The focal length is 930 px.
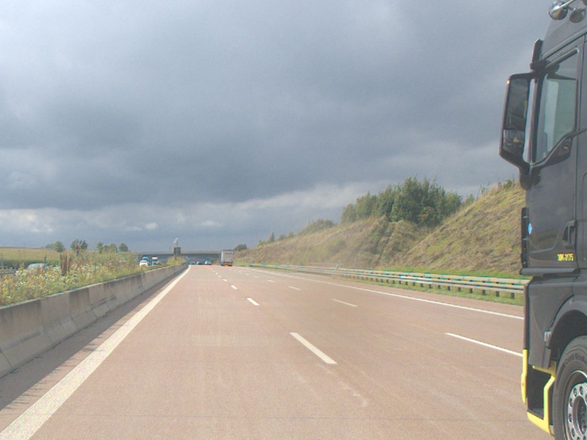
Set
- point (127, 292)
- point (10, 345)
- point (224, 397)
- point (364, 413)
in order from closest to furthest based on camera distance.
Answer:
point (364, 413)
point (224, 397)
point (10, 345)
point (127, 292)

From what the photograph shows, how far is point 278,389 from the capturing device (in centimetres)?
1116

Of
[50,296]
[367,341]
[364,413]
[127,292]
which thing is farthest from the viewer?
[127,292]

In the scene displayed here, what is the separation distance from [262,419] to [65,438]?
2.02m

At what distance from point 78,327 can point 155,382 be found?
824 cm

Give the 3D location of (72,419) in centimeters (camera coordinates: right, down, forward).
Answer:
(-211, 181, 865)

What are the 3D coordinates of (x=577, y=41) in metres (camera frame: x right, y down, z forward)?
(1.83, -1.09, 6.19)

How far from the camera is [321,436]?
819cm

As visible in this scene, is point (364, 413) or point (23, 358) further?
point (23, 358)

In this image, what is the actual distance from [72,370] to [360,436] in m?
5.50

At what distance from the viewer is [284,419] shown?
29.6 ft

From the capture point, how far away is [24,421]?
8.51 meters

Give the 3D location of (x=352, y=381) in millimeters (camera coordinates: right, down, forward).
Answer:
(752, 1994, 12016)

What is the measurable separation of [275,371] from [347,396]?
8.11 feet

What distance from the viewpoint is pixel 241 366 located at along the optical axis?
1345 centimetres

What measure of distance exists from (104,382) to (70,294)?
26.5ft

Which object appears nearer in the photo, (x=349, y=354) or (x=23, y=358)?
(x=23, y=358)

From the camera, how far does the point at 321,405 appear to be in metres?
9.90

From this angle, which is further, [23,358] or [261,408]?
[23,358]

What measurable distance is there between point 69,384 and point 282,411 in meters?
3.09

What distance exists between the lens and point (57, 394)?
10.2m

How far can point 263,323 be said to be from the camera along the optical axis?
22.4 m

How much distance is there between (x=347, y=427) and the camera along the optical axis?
8.62m
